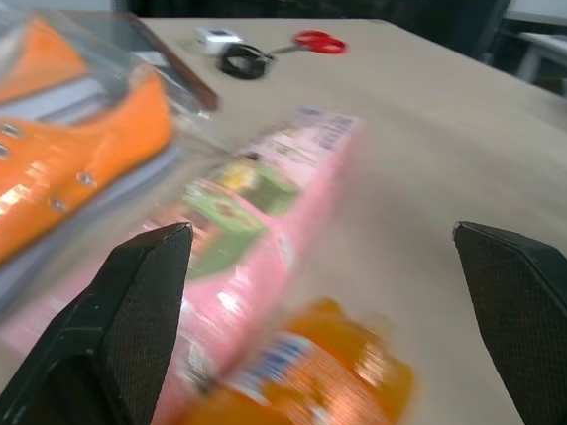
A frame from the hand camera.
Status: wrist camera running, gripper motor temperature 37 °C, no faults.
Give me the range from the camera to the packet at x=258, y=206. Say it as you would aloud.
eight inches
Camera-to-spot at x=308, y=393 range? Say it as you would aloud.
five inches
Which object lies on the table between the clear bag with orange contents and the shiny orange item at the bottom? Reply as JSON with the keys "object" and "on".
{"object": "pink packet", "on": "table"}
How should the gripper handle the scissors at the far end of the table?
Grip by the handles, avoiding the blades.
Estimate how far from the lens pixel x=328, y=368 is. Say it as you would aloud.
five inches
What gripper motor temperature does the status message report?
The gripper motor temperature is reported as 37 °C.
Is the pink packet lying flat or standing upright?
The pink packet is lying flat on the table.
